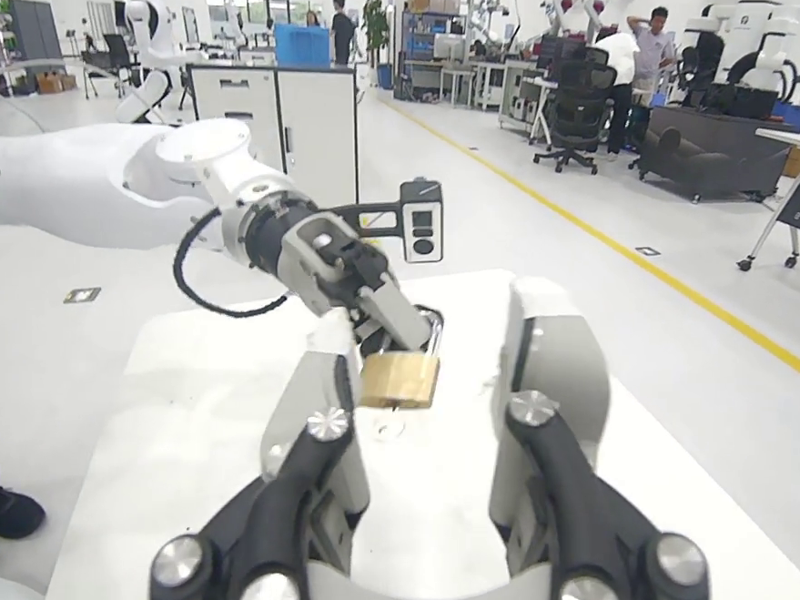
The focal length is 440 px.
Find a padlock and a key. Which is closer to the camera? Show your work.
Padlock: at (400, 380), depth: about 23.0 cm
Key: at (389, 431), depth: about 47.1 cm
Compare the depths: 23.0 < 47.1
Closer: padlock
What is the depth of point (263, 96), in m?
2.24
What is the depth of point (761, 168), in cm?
351.9
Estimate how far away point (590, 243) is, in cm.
267.4
